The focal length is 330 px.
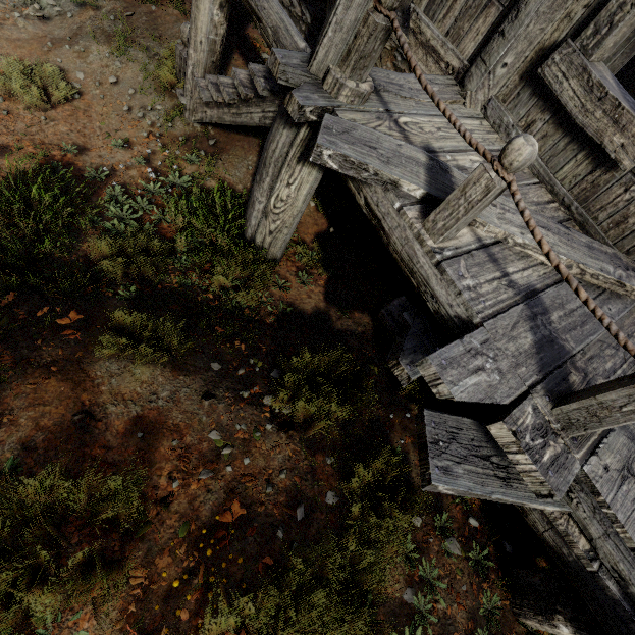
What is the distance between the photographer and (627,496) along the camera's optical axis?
2033 millimetres

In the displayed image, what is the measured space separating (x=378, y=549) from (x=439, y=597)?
0.68 metres

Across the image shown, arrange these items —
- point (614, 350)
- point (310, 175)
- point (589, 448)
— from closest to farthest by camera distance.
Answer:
1. point (589, 448)
2. point (614, 350)
3. point (310, 175)

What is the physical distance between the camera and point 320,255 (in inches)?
197

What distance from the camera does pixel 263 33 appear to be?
3.22 meters

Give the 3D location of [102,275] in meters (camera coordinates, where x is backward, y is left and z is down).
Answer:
(-3.70, 2.43, -0.47)

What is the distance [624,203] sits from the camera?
127 inches

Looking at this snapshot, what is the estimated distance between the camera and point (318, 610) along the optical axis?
84.5 inches

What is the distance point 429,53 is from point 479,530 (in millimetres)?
5492

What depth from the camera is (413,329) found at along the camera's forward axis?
103 inches

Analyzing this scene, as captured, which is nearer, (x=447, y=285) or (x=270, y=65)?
(x=447, y=285)

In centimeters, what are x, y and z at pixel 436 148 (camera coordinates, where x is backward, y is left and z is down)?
(-309, -113, -160)

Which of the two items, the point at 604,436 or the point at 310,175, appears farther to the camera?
the point at 310,175

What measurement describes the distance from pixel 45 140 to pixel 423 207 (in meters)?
5.14

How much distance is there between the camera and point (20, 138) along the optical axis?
4.35 meters

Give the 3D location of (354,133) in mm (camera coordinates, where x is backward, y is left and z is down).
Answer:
(-2598, -291, -1467)

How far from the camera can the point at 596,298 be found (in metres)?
2.88

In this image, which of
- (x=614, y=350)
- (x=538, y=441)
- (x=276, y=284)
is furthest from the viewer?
(x=276, y=284)

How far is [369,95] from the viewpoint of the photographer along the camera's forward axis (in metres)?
2.86

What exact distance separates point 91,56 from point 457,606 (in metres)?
8.32

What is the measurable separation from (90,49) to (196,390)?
5.82 metres

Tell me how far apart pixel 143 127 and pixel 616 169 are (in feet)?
19.7

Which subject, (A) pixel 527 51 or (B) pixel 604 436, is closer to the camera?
(B) pixel 604 436
